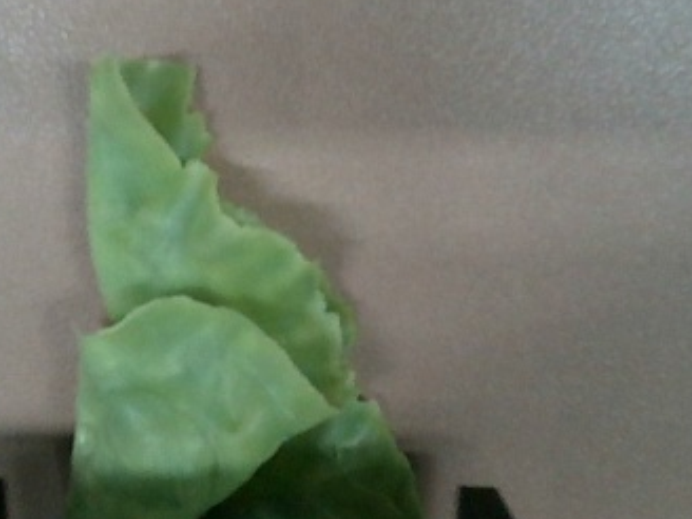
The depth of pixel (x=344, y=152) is 14.1 centimeters.
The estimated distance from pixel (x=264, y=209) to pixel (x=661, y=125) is 7.1 centimeters.
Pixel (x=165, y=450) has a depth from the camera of 13.1 centimeters.
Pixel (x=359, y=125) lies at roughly 14.0 centimeters from the camera.
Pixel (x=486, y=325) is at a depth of 15.3 centimeters.
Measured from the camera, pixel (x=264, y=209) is 14.3 centimeters away.
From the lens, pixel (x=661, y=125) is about 14.6 centimeters away.
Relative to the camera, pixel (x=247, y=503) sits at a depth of 14.6 centimeters.
